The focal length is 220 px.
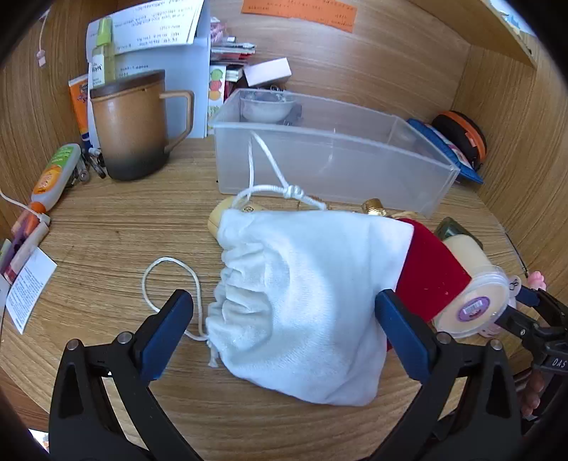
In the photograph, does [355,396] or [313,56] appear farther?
[313,56]

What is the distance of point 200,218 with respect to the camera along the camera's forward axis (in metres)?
0.183

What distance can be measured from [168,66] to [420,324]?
36.7cm

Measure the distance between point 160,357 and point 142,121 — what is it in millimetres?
209

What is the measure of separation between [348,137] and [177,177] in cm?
18.2

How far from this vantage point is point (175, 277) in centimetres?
14.1

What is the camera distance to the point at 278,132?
0.527 ft

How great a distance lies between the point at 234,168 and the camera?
187mm

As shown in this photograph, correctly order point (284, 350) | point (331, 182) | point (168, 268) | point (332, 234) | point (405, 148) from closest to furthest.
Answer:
point (284, 350)
point (332, 234)
point (168, 268)
point (331, 182)
point (405, 148)

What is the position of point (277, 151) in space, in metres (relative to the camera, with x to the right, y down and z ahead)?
(-0.006, -0.067, 0.175)

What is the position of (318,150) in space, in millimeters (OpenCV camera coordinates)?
(29, -69, 175)

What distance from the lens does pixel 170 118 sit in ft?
0.865

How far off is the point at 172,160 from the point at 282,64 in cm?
22.6

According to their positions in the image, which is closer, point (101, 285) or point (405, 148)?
point (101, 285)

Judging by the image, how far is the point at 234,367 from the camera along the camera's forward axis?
0.086 meters

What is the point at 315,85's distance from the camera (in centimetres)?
36.0

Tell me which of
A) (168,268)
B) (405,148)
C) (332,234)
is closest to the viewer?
(332,234)

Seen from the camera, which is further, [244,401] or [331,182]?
[331,182]

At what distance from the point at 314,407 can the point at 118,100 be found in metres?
0.285

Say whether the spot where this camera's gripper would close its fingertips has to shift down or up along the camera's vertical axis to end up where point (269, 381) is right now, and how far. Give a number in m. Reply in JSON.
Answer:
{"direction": "down", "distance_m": 0.034}

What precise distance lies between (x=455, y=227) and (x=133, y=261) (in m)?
0.286

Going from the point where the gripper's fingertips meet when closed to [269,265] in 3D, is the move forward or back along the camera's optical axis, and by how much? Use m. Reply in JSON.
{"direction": "back", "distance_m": 0.030}

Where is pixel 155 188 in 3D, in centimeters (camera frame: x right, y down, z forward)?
(-13.7, -4.6, 20.1)

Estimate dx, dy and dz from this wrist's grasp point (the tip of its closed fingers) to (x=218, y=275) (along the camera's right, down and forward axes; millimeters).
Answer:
(-46, -4, 18)

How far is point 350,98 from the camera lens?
15.00 inches

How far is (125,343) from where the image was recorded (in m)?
0.056

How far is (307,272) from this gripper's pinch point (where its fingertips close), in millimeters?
40
